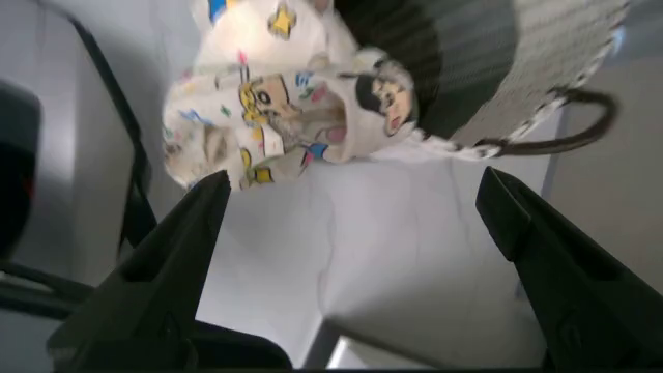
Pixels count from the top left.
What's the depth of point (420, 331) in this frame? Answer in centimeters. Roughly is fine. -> 83
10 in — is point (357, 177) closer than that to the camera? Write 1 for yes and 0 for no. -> 0
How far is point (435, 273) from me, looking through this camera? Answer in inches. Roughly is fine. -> 33
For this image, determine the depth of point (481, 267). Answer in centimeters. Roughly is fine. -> 89
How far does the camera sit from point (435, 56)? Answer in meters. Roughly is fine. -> 0.66
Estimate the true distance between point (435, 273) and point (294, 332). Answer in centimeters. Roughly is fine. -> 37
